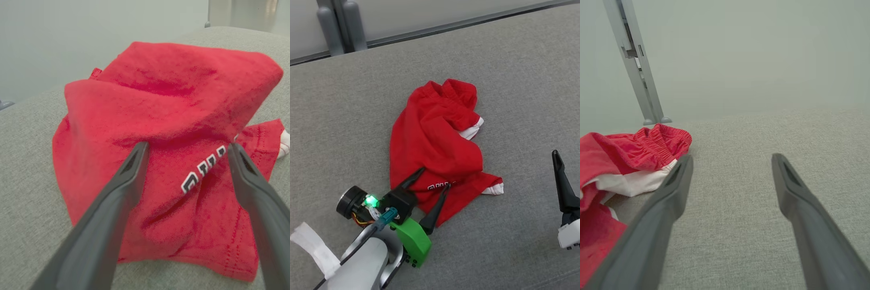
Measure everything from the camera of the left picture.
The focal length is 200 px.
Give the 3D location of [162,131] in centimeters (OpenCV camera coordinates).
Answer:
(0.9, -0.7, 10.1)

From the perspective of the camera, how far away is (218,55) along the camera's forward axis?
109 mm

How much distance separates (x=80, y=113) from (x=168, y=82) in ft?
0.19

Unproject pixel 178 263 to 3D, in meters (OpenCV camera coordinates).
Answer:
(0.020, 0.073, 0.120)

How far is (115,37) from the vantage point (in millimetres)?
686

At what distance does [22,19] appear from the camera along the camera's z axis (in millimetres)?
518

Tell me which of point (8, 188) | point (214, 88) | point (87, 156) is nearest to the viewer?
point (214, 88)

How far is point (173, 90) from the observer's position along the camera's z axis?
0.11 meters

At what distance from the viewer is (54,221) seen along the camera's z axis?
151 mm

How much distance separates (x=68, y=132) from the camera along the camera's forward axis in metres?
0.17

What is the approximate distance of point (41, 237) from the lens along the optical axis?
0.475 ft

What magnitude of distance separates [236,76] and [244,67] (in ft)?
0.03

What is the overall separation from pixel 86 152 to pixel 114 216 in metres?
0.06

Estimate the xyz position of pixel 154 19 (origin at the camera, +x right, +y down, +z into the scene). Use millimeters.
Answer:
(35, -487, 743)

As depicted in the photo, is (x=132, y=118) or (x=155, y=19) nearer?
(x=132, y=118)

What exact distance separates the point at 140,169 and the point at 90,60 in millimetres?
675

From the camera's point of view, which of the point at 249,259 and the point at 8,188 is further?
the point at 8,188

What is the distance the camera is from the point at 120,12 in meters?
0.65

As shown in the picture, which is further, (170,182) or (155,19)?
(155,19)

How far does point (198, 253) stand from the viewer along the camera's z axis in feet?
0.38

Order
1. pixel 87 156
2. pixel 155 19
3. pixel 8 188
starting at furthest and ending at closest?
pixel 155 19
pixel 8 188
pixel 87 156

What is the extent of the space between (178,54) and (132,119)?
0.154 feet
